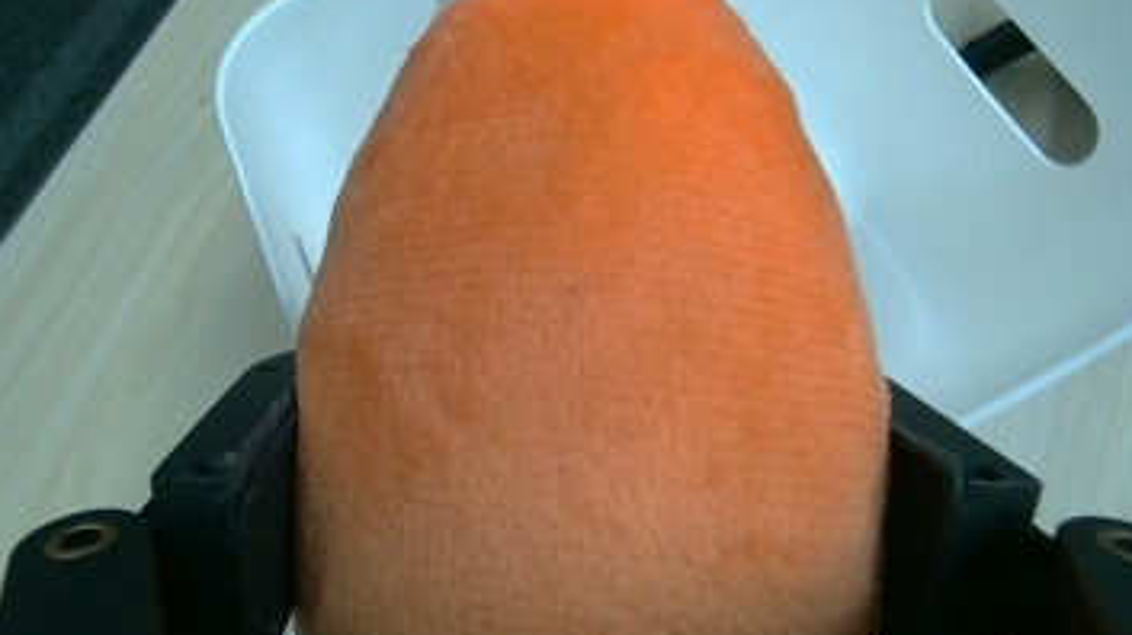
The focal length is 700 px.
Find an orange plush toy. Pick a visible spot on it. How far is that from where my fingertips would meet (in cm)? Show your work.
Where the fingertips would meet: pixel (553, 396), depth: about 11.4 cm
Orange plush toy: pixel (594, 389), depth: about 6.7 cm
Forward = object depth - fingertip depth = 6.7 - 11.4 = -4.7 cm
Right of the fingertips: about 0.0 cm
Down from the fingertips: about -0.4 cm
Total distance = sqrt(forward^2 + right^2 + down^2) = sqrt((-4.7)^2 + 0.0^2 + (-0.4)^2) = 4.7 cm
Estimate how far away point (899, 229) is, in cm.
30.5
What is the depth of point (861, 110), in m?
0.30
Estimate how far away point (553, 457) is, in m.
0.07
